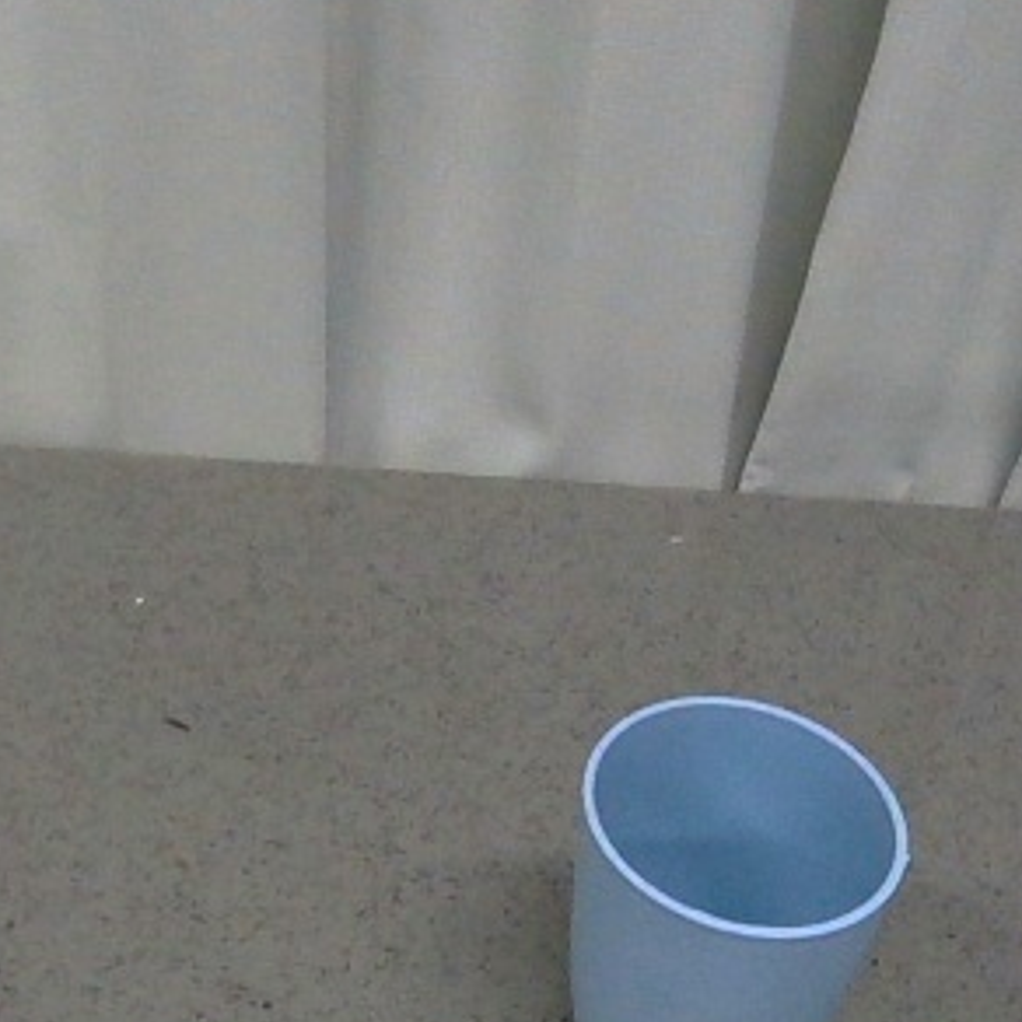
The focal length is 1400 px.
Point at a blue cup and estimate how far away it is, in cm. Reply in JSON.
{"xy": [743, 855], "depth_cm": 39.0}
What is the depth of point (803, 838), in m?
0.38
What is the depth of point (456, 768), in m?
0.49
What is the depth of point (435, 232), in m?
0.60
